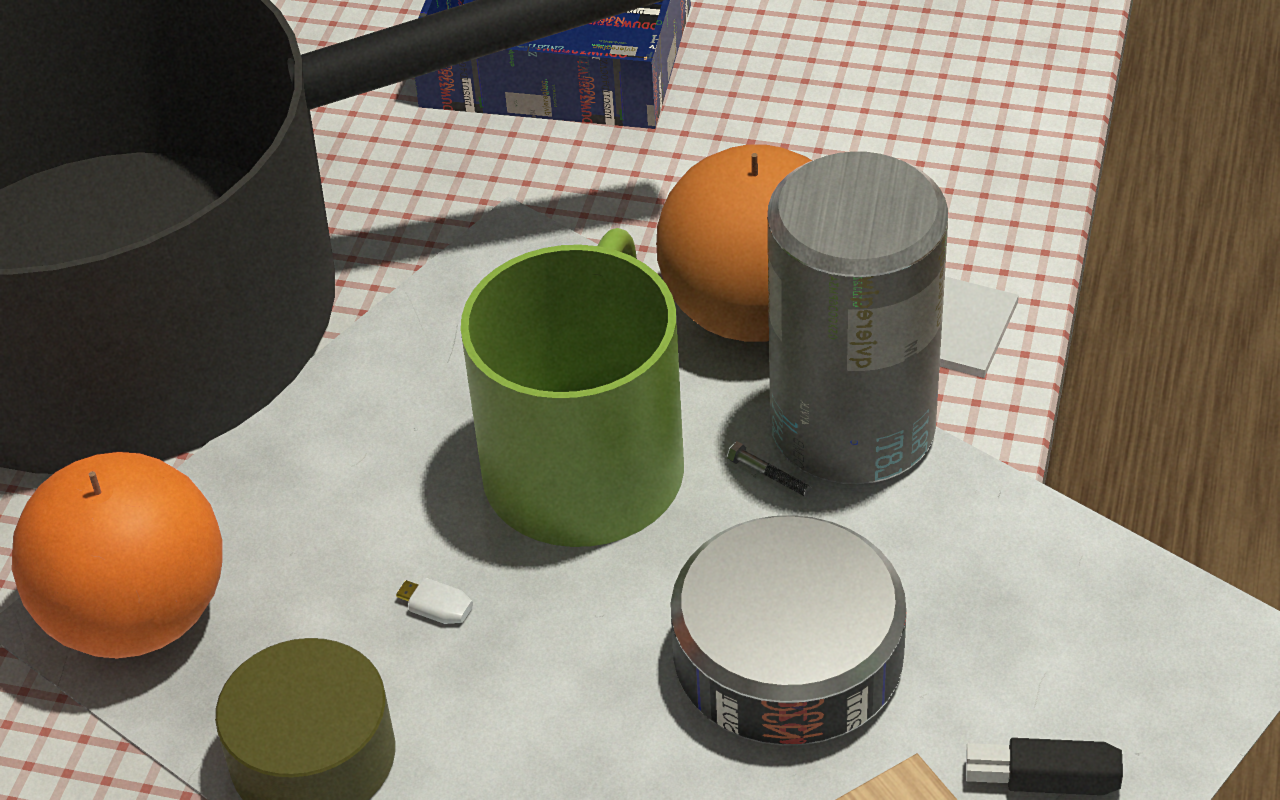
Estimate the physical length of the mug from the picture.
11.6 cm

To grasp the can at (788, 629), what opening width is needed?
8.3 cm

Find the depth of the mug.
90.4 cm

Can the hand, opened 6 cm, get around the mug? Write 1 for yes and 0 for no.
0

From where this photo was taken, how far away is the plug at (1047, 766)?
85.4 cm

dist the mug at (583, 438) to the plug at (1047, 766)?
20.5 cm

